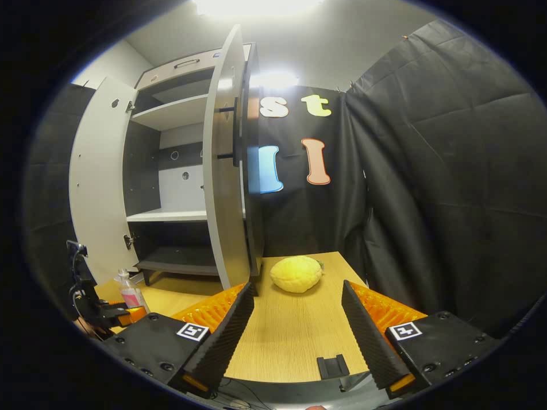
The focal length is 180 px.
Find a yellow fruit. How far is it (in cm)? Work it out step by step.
Location: (296, 274)
Edge pixels: (269, 274), (323, 274)
Size in the image = 323 - 269 = 54 px
True size ≈ 19.8 cm
Depth = focal length × true size / size in the image = 180 × 19.8 / 54 = 66.0 cm
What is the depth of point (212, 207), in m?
0.265
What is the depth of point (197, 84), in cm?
55.6
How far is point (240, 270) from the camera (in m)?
0.389
